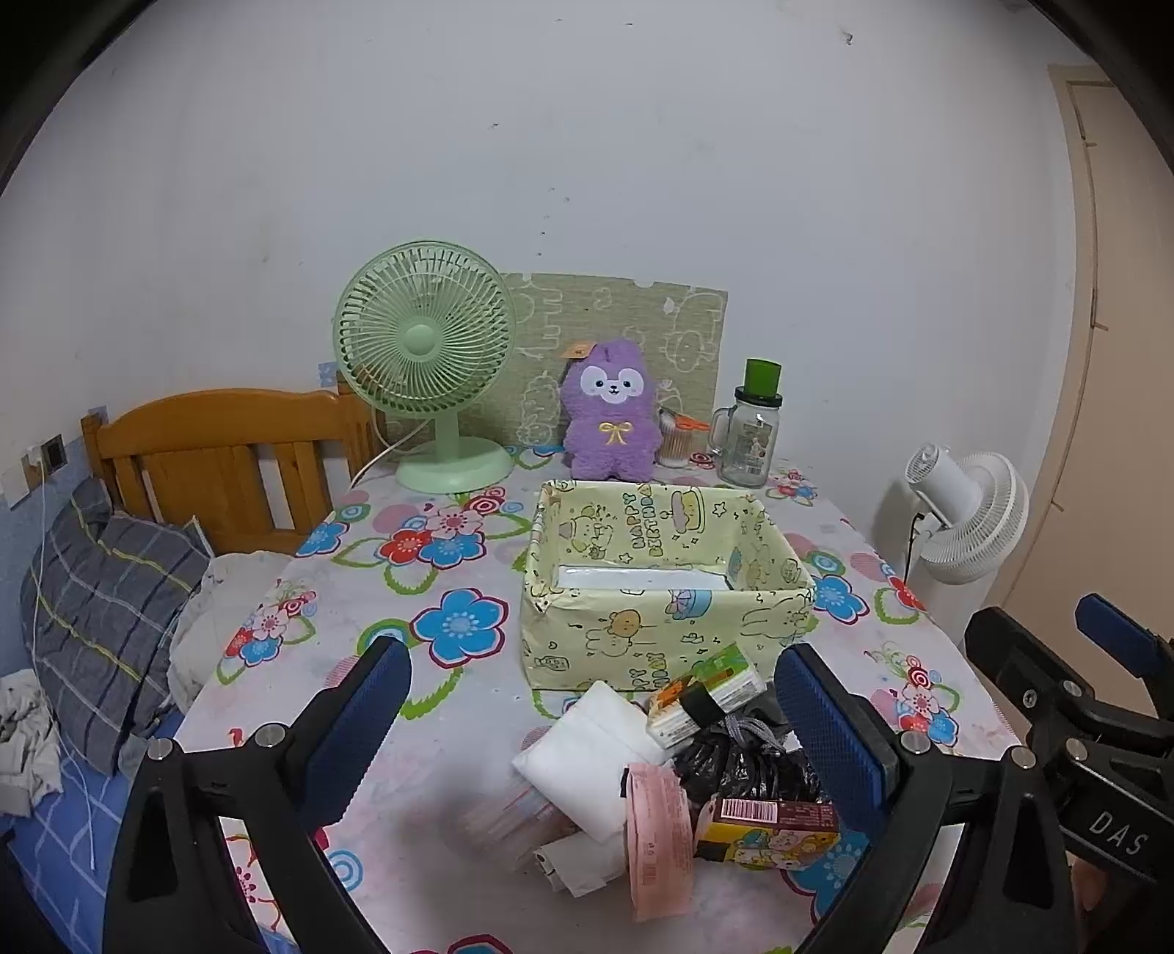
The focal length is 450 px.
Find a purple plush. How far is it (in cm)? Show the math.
Location: (609, 392)
Opposite edges: (569, 414), (653, 408)
Apparent size = √((653 - 569)² + (414 - 408)²) = 84 px
Actual size ≈ 12.2 cm
Distance = focal length · actual size / apparent size = 450 · 12.2 / 84 = 65.4 cm
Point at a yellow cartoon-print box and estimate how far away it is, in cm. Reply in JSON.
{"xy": [637, 641], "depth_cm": 28.0}
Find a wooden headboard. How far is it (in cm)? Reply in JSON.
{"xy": [205, 475], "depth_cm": 68.2}
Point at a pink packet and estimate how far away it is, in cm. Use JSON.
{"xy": [658, 826], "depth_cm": 19.4}
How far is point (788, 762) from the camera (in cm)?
22.4
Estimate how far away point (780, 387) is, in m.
0.725
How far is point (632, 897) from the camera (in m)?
0.163
